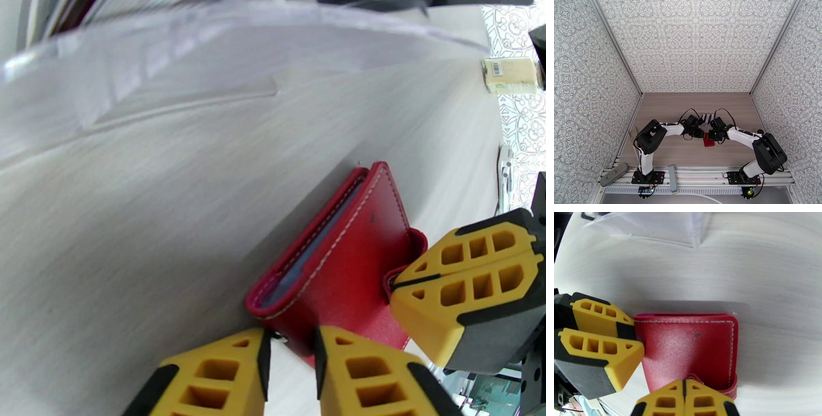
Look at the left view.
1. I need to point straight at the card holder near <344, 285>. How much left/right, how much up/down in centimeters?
Jog 1.9 cm to the right and 1.7 cm up.
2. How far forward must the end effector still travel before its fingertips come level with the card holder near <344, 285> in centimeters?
1.3 cm ahead.
